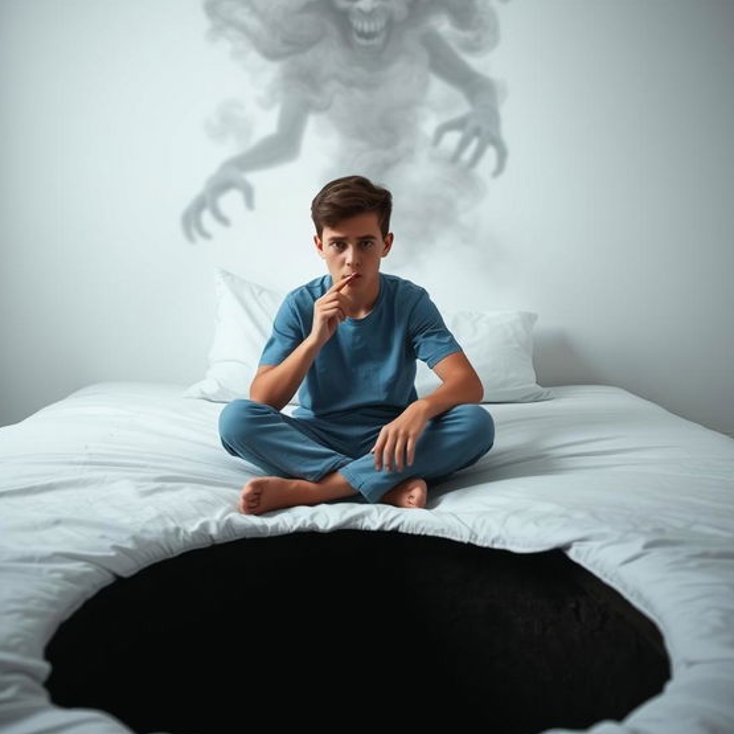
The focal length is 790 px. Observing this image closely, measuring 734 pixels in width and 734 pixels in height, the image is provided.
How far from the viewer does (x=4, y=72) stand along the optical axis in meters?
2.67

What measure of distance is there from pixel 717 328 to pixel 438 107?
49.6 inches

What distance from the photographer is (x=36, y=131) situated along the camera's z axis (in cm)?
269

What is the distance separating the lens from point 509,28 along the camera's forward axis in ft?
8.81

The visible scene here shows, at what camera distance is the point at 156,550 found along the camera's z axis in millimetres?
1238

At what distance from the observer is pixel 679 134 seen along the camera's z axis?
2.75 meters

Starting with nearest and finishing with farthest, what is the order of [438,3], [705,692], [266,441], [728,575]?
[705,692] → [728,575] → [266,441] → [438,3]

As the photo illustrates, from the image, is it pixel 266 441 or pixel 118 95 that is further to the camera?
pixel 118 95

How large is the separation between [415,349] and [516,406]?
67 centimetres

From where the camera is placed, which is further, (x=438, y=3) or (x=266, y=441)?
(x=438, y=3)

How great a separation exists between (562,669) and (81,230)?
226 cm

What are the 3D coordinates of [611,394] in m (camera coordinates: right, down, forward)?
(0.77, 0.09, 2.52)

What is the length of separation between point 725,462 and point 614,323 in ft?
3.89

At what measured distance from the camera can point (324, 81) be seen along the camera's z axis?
8.77 ft

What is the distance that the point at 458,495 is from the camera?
1.53 metres

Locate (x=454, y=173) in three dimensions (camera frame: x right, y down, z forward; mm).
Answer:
(300, -665, 2722)

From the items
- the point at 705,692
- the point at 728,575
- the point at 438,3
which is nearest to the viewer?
the point at 705,692

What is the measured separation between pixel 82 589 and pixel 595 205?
223 cm

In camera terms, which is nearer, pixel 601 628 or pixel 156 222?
pixel 601 628

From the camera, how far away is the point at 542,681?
108 cm

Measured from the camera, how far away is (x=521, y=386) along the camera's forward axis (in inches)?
97.0

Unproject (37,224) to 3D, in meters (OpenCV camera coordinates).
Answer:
(-1.15, -0.50, 2.74)

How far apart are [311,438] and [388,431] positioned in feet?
0.86
